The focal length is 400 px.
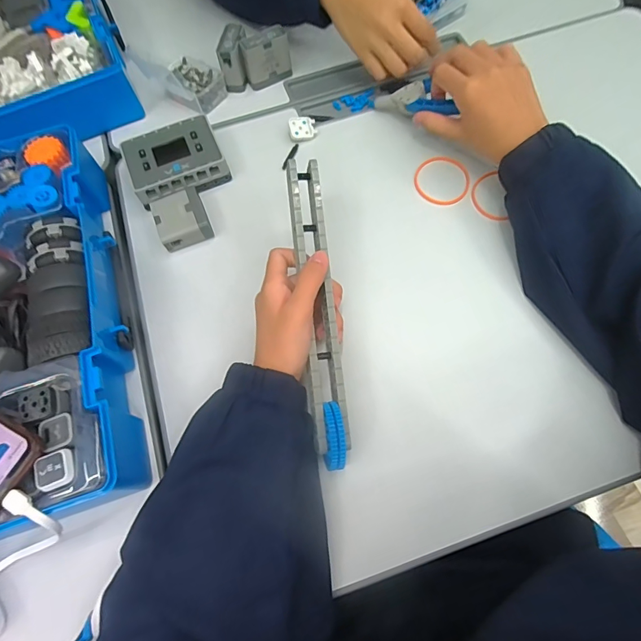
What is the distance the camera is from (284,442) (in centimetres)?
29.4

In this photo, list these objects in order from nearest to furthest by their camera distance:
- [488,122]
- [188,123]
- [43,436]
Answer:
[43,436] → [488,122] → [188,123]

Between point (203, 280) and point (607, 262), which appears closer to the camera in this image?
point (607, 262)

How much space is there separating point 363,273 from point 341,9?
28.6 cm

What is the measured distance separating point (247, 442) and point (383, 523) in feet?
0.44

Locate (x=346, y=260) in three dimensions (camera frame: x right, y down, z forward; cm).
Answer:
(2.6, -6.0, 40.5)

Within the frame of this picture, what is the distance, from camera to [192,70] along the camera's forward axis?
48.8 centimetres

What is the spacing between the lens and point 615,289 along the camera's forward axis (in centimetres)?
32.7

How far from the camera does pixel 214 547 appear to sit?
0.27 meters

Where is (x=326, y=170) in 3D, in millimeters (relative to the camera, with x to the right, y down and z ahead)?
(7, -166, 446)

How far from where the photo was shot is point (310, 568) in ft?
0.93

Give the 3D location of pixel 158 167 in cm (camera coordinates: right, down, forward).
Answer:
(-17.0, -16.0, 42.4)

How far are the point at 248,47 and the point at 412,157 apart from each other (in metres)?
0.23

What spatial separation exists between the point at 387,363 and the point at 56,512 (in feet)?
0.89

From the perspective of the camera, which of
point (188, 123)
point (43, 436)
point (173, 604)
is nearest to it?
point (173, 604)

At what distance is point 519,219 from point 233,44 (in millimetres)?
372

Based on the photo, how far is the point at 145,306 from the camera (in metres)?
0.40

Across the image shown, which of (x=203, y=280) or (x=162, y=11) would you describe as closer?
(x=203, y=280)

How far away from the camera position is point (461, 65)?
0.38m

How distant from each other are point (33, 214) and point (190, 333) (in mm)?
176

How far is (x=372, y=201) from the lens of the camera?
43.1 centimetres

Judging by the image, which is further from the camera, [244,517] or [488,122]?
[488,122]

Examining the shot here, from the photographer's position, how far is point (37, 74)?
438mm
